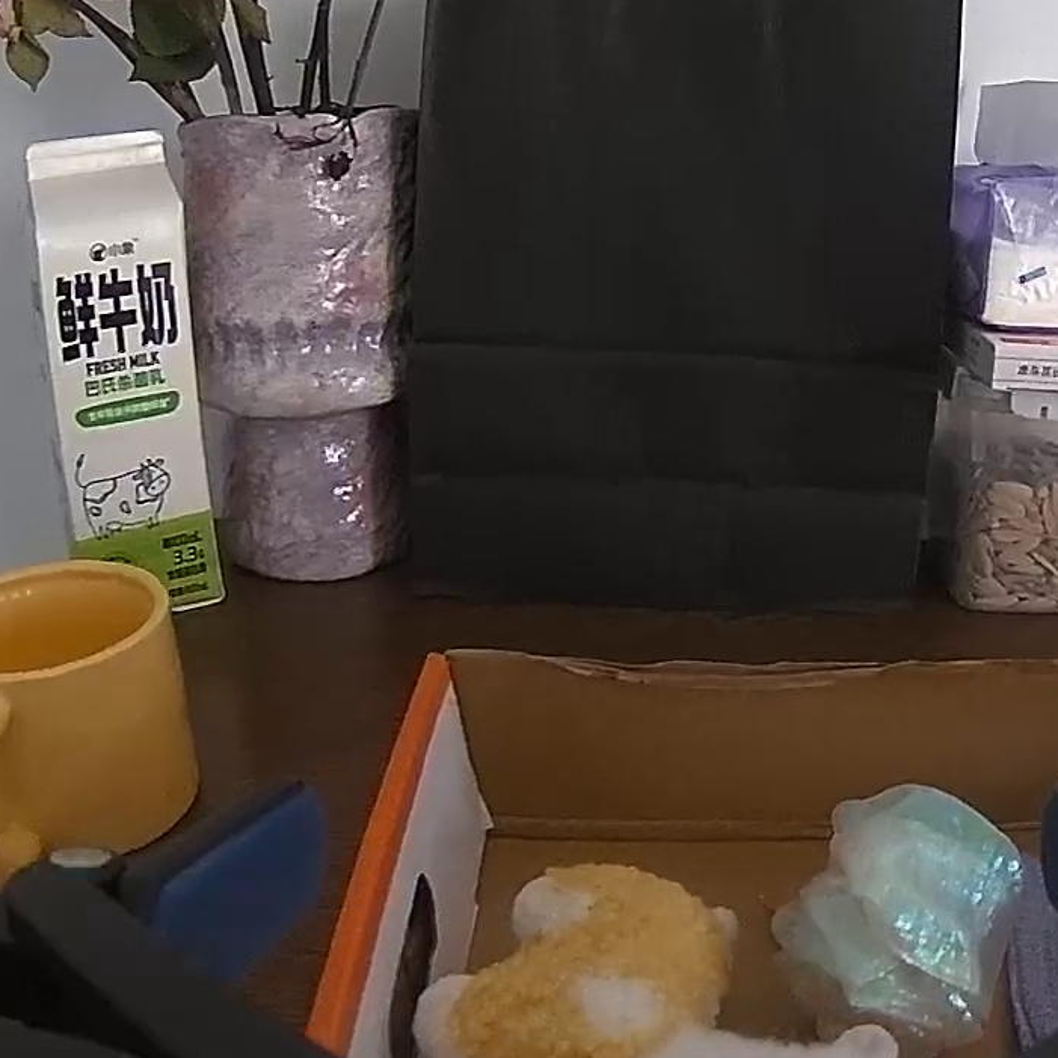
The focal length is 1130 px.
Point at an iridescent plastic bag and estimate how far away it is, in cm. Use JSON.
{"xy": [897, 938], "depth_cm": 25.1}
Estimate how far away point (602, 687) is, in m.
0.357
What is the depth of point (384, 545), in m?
0.583
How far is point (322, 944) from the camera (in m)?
0.316
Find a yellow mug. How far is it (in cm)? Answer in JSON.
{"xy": [58, 699], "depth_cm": 31.2}
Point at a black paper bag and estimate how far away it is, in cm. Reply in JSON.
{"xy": [687, 154], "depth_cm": 50.5}
